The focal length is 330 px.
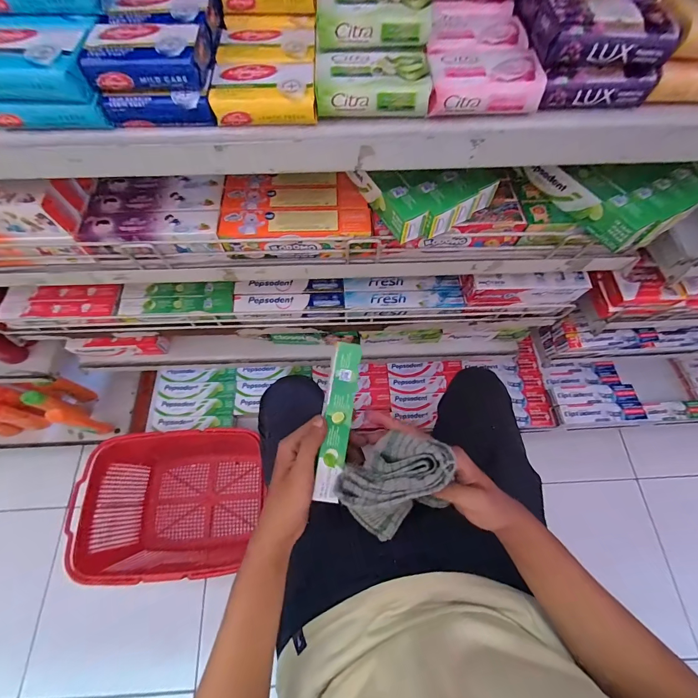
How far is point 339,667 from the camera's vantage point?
0.328 meters

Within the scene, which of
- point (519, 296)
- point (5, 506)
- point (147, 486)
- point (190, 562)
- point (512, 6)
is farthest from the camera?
point (5, 506)

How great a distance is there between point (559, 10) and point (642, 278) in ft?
1.349

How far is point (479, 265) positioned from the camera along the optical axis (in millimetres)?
401

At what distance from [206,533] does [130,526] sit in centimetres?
18.0

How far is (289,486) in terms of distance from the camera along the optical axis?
12.89 inches

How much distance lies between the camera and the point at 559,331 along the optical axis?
0.622m

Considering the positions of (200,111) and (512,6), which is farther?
(512,6)

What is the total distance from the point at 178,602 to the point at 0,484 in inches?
29.58

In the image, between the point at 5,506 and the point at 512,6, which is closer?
the point at 512,6

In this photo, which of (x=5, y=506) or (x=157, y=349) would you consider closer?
(x=157, y=349)

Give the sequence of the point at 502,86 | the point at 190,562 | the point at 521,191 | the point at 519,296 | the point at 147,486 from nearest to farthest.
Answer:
the point at 502,86, the point at 521,191, the point at 519,296, the point at 190,562, the point at 147,486

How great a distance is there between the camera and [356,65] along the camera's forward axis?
241 millimetres

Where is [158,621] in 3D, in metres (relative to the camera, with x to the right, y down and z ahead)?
(-0.496, 0.708, 0.867)

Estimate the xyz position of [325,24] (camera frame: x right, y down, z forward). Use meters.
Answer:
(-0.016, -0.229, 0.234)

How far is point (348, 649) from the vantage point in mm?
334

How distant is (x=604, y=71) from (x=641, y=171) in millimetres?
142

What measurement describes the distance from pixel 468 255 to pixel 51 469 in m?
1.615

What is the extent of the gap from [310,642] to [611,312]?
59.6 centimetres

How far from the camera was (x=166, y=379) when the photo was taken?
0.880m

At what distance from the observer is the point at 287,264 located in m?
0.391

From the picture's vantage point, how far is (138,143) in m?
0.257

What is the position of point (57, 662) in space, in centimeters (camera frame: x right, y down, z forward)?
(-68.2, 73.4, 78.1)
